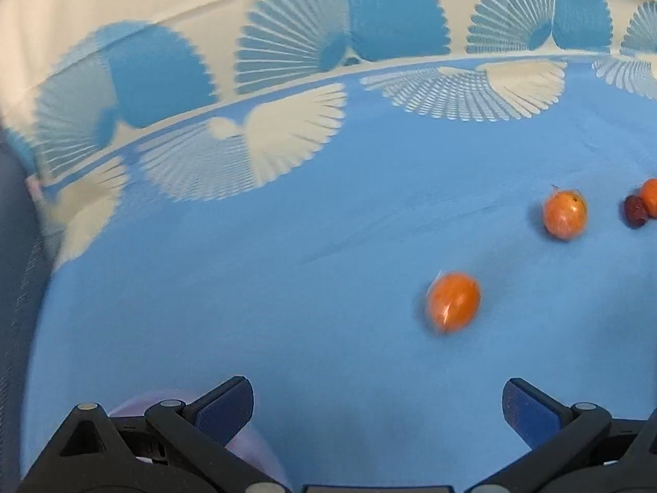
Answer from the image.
Relative to the glossy orange fruit located at <453, 300>, is the camera's pointing error a rightward one? Return JSON.
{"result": "no"}

From the camera's view, would pushing the small orange fruit located at <564, 209> on its left side make it slide toward the glossy orange fruit located at <453, 300>? Return JSON.
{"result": "no"}

Is the horizontal gap from the small orange fruit located at <564, 209> to the right edge bigger than half the image width? Return JSON.
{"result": "no"}

